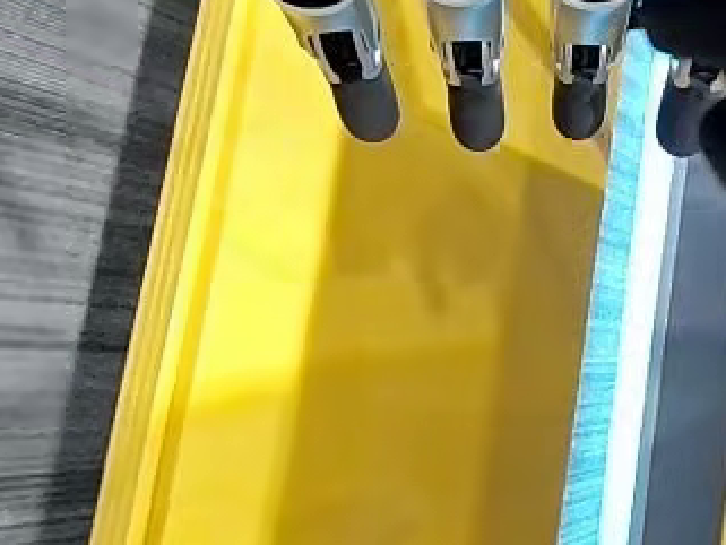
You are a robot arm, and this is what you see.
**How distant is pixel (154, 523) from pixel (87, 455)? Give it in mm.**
Estimated: 185 millimeters.

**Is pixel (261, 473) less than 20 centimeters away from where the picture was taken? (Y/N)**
N

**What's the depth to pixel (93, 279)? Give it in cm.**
That's 50.8 centimeters.

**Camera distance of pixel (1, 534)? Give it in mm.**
477 millimeters, roughly.

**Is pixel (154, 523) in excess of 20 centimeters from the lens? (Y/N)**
Y

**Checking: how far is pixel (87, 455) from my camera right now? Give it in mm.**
The depth is 507 millimeters.

